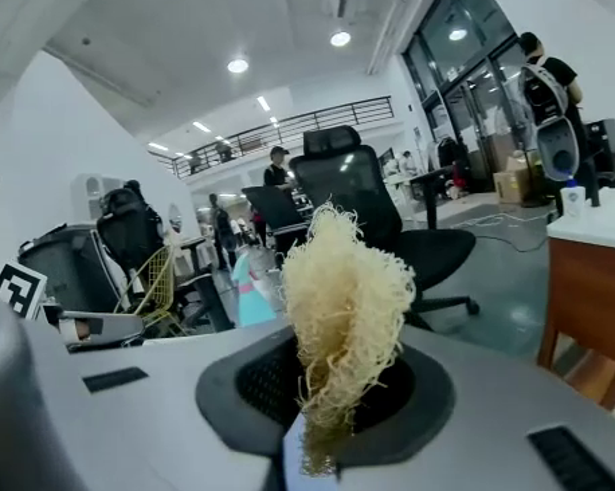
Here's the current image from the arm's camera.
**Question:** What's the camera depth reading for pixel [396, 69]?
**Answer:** Its depth is about 3.73 meters.

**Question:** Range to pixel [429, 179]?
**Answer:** I'd estimate 0.76 meters.

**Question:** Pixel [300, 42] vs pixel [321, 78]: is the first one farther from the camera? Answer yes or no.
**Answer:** No.

